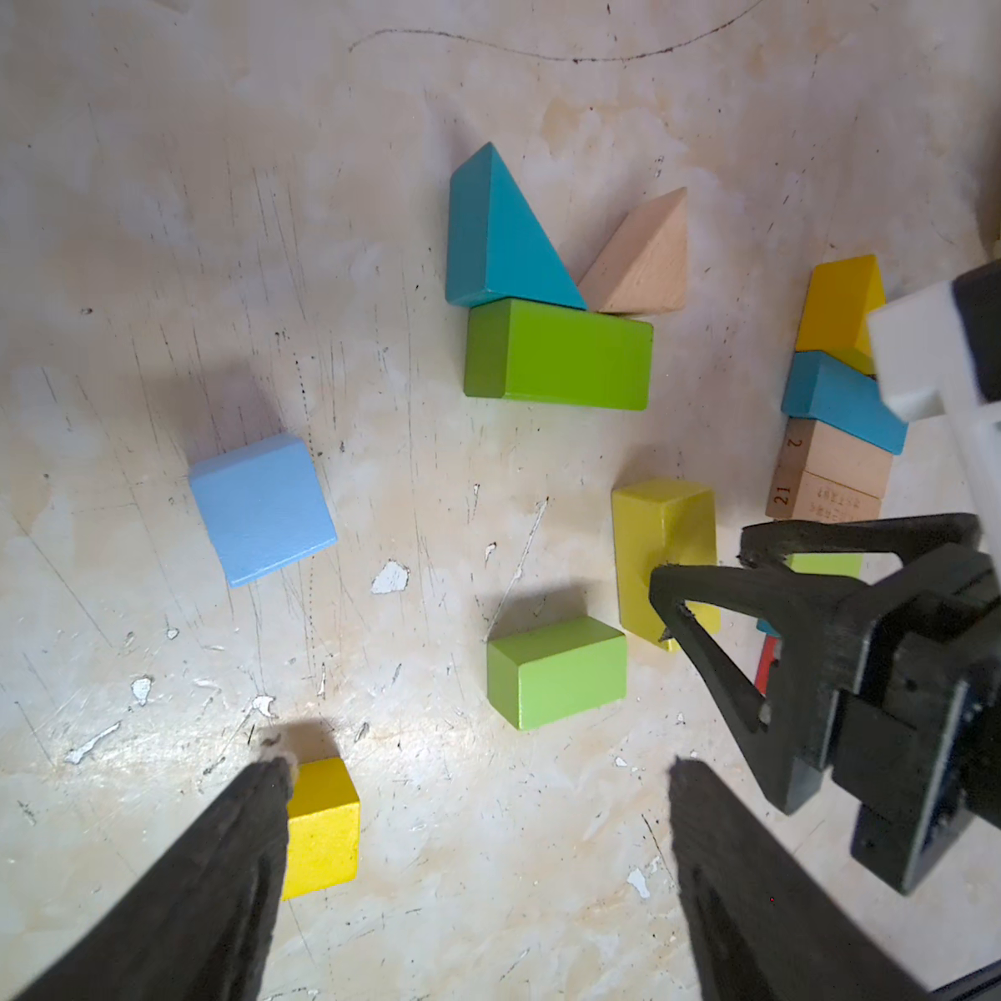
Determine the length of the light green block at (542, 352). (Unit: centimeters)
6.6 cm.
Depth to the light green block at (542, 352), please. (Unit: centimeters)
18.1 cm.
distance from camera to the yellow rectangular wooden block at (325, 807)? (Unit: centimeters)
17.1 cm.
